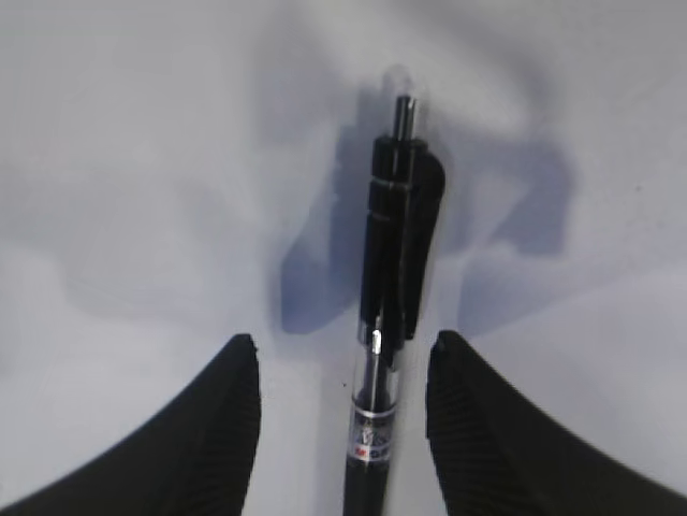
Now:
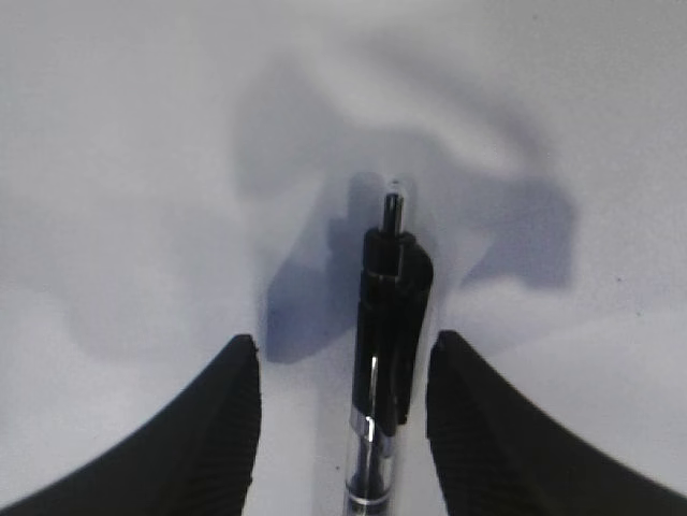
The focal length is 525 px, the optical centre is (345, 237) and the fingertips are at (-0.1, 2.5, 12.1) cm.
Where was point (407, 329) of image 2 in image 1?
[416, 239]
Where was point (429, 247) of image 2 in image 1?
[442, 156]
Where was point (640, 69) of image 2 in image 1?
out of view
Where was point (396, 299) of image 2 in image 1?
[406, 208]
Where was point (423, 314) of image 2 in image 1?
[433, 225]
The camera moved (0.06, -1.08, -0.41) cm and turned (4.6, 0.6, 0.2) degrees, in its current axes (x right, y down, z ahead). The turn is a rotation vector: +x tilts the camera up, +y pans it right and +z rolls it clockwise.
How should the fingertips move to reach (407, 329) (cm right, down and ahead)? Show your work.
Same point in image 1: (416, 239)
Lens distortion: small
Without the rotation = (416, 239) rotated by (-4.6, -0.6, -0.2) degrees = (411, 281)
Shift in y = 281 − 329 = -48 px
Pixels from centre = 281 − 237 = 44 px
Depth = (focal length × move down − pixels from centre × move ahead) / shift = (525 × (-1.08) − 44 × (-0.41)) / (-48) = (-567 − (-18.04)) / (-48) = -548.96 / (-48) = 11.4 cm
Right of the camera = (x − centre x) × depth / focal length = (407 − 345) × 11.4 / 525 = 1.3 cm
Down from the camera = (y − centre y) × depth / focal length = (329 − 237) × 11.4 / 525 = 2.0 cm
Offset = (right, down, depth) − fingertips = (1.3, 2.0, 11.4) − (-0.1, 2.5, 12.1) = (1.4, -0.5, -0.7) cm
Between the fingers? yes
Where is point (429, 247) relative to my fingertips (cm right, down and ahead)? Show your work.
Same point in image 1: (442, 156)
Lens distortion: small
Without the rotation = (442, 156) rotated by (-4.6, -0.6, -0.2) degrees = (435, 199)
Shift in y = 199 − 247 = -48 px
Pixels from centre = 199 − 237 = -38 px
Depth = (focal length × move down − pixels from centre × move ahead) / shift = (525 × (-1.08) − (-38) × (-0.41)) / (-48) = (-567 − 15.58) / (-48) = -582.58 / (-48) = 12.1 cm
Right of the camera = (x − centre x) × depth / focal length = (429 − 345) × 12.1 / 525 = 1.9 cm
Down from the camera = (y − centre y) × depth / focal length = (247 − 237) × 12.1 / 525 = 0.2 cm
Offset = (right, down, depth) − fingertips = (1.9, 0.2, 12.1) − (-0.1, 2.5, 12.1) = (2.0, -2.3, 0.0) cm
Between the fingers? no
